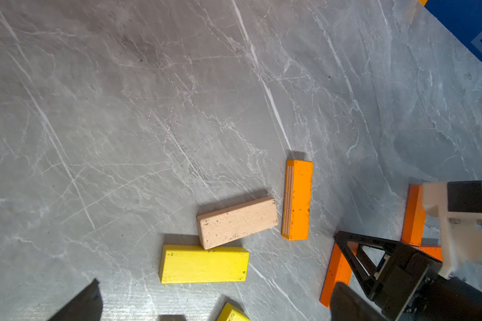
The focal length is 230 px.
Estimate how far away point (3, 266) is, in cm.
17.5
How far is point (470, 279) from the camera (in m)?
0.464
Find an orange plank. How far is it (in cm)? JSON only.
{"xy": [414, 215], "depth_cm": 36.4}
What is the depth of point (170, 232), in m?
0.226
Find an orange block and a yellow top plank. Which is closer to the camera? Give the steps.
Orange block: at (299, 167), depth ≈ 26.9 cm
Yellow top plank: at (189, 264), depth ≈ 21.9 cm
Depths: 21.9 < 26.9
Closer: yellow top plank
